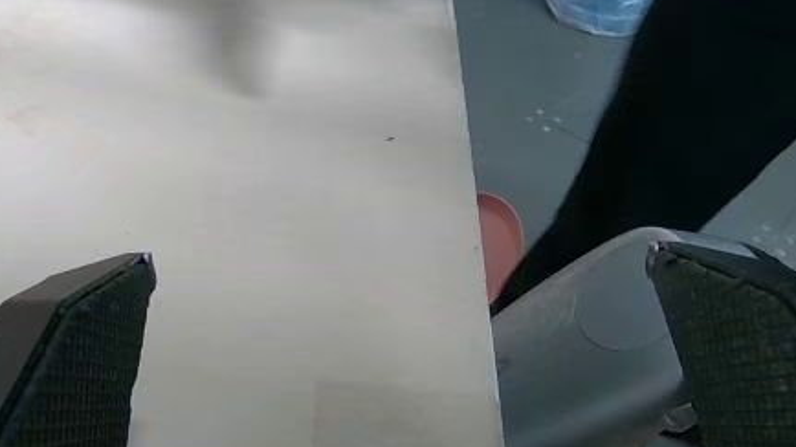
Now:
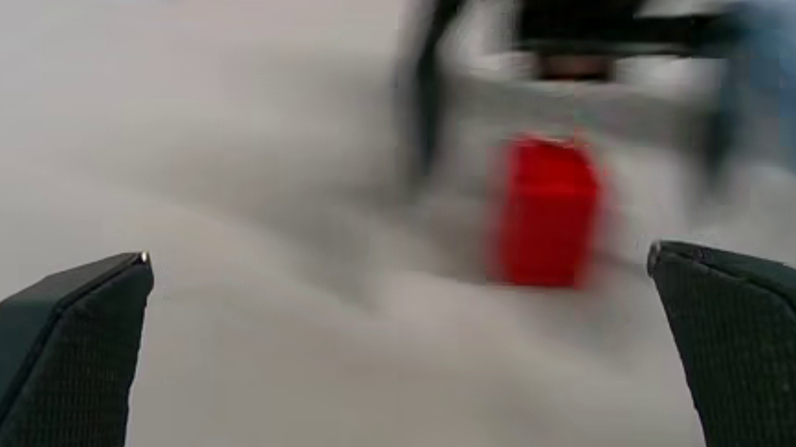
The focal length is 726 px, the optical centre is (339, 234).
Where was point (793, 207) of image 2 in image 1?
out of view
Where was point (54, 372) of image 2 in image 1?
on the gripper
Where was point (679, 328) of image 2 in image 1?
on the gripper
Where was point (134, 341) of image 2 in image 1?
on the gripper
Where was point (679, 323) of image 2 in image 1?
on the gripper
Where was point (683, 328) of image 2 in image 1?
on the gripper
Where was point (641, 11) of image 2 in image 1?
out of view
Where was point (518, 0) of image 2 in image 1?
out of view
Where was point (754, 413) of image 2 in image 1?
on the gripper
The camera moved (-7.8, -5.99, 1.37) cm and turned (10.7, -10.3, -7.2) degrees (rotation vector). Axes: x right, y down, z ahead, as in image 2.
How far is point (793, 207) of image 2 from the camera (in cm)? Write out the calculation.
Same point in image 1: out of view, so can't triangulate
Depth by eye ≈ 28.3 cm
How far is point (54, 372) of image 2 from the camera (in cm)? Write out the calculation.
Same point in image 1: it moves with the camera, so can't triangulate
Depth by eye ≈ 6.9 cm
